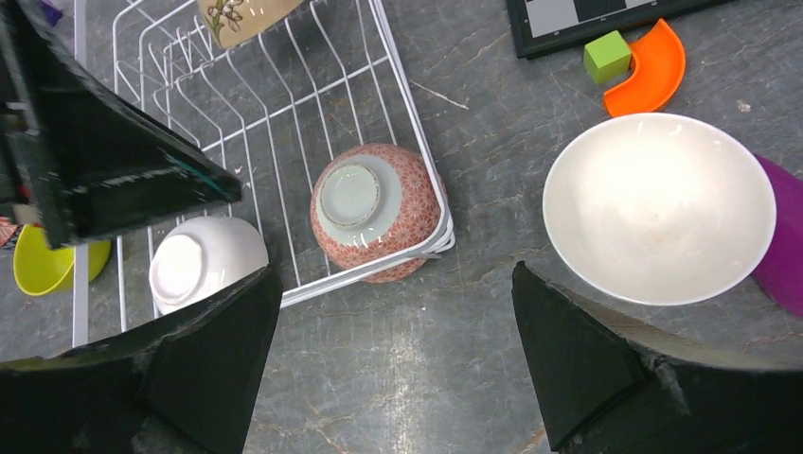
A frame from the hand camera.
If the pink-red patterned bowl seen at (375, 210) were picked up and set down at the white bowl seen at (659, 198), it would have traveled across the image to the right.
direction to move the lime-green bowl seen at (43, 265) to reach the white bowl seen at (659, 198), left or right: right
toward the pink-red patterned bowl seen at (375, 210), the camera-relative depth direction for the lime-green bowl seen at (43, 265): closer
